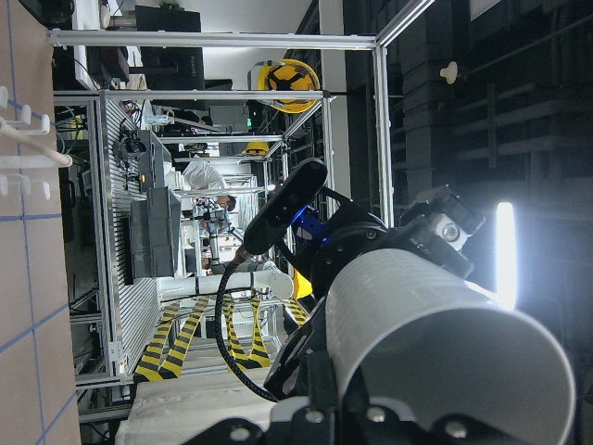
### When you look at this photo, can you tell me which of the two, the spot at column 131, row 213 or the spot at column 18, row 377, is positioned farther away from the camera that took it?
The spot at column 131, row 213.

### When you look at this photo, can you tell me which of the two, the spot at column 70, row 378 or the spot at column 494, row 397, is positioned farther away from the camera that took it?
The spot at column 70, row 378.

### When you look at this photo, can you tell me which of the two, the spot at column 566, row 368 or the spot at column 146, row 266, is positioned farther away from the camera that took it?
The spot at column 146, row 266.

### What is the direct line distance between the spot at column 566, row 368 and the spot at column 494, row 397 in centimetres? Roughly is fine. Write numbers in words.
Four centimetres.

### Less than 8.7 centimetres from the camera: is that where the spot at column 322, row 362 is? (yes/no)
No.

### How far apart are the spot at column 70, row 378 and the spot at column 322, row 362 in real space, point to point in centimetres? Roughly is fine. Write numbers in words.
One hundred twenty-one centimetres.

